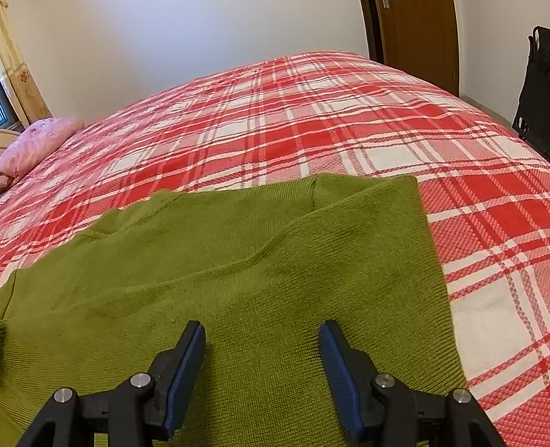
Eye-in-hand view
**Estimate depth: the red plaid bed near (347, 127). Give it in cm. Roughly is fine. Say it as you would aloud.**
twenty-nine centimetres

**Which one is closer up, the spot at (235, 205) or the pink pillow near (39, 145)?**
the spot at (235, 205)

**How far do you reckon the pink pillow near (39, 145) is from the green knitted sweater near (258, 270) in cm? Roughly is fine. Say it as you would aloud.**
one hundred forty-three centimetres

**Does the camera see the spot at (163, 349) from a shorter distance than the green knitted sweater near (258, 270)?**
yes

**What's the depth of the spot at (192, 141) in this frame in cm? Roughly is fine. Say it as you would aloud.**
thirty-five centimetres

